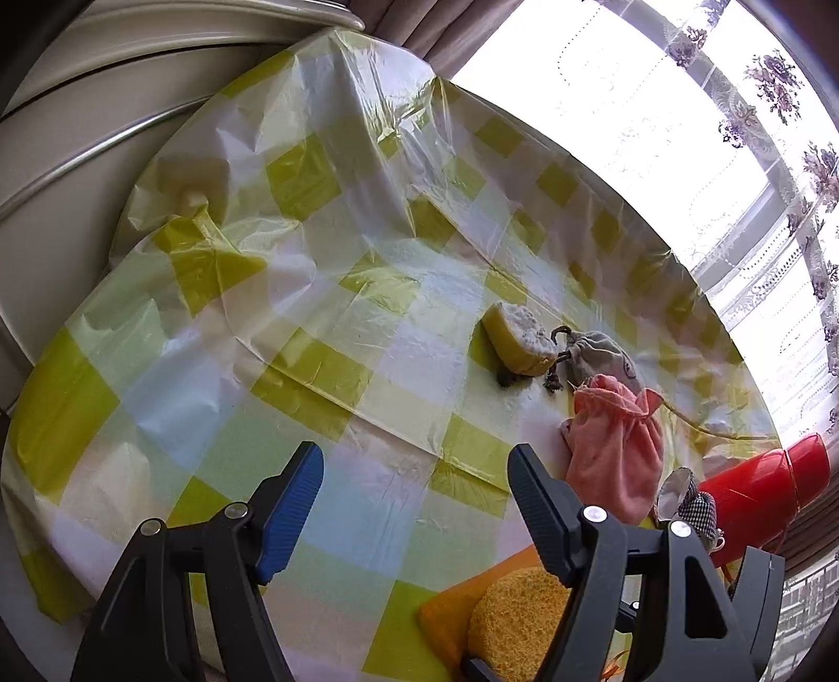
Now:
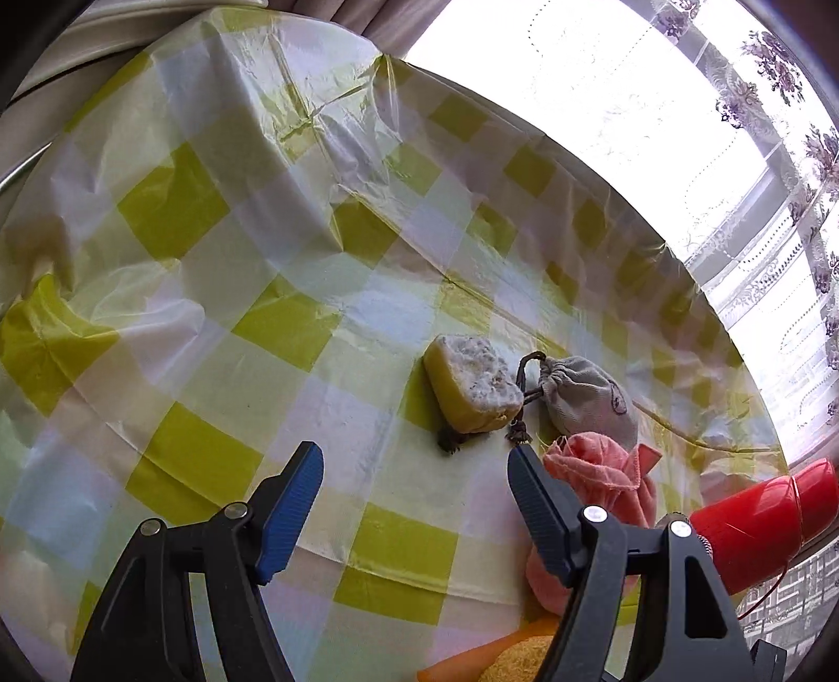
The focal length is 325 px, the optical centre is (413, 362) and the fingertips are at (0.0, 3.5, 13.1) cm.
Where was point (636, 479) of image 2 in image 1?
[646, 413]
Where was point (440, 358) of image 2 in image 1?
[498, 316]
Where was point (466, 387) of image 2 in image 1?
[519, 336]
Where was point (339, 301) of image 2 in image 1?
[417, 273]
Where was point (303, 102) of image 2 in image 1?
[391, 115]
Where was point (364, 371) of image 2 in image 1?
[440, 324]
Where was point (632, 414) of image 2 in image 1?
[641, 381]
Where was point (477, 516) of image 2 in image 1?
[527, 436]
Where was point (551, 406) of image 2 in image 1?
[576, 367]
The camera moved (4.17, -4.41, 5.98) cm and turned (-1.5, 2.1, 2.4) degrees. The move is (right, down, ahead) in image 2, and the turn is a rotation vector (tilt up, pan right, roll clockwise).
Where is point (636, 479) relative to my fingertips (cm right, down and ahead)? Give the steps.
In image 1: (646, 413)
Lens distortion: too large to triangulate
Depth by eye ≈ 15.1 cm
Right of the camera ≈ 13.3 cm
Down from the camera ≈ 7.0 cm
From the fingertips = (right, down, depth) − fingertips = (13.3, 7.0, 15.1) − (0.0, 3.5, 13.1) = (13.3, 3.5, 2.0) cm
Between the fingers? no
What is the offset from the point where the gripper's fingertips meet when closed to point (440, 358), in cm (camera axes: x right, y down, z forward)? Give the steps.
In image 1: (498, 316)
Lens distortion: small
Corrected for the turn = (498, 316) rotated by (1.5, -2.1, -2.4) degrees = (484, 304)
Disparity in y = 304 − 358 = -54 px
Pixels from centre = 304 − 362 = -58 px
Depth = (focal length × move down − pixels from centre × move ahead) ÷ disparity = (325 × (-4.41) − (-58) × 5.98) ÷ (-54) = (-1433.25 − (-346.84)) ÷ (-54) = -1086.41 ÷ (-54) = 20.1 cm
Right of the camera = (x − centre x) × depth ÷ focal length = (440 − 413) × 20.1 ÷ 325 = 1.7 cm
Down from the camera = (y − centre y) × depth ÷ focal length = (358 − 362) × 20.1 ÷ 325 = -0.2 cm
From the fingertips = (right, down, depth) − fingertips = (1.7, -0.2, 20.1) − (0.0, 3.5, 13.1) = (1.7, -3.7, 7.0) cm
Between the fingers? no
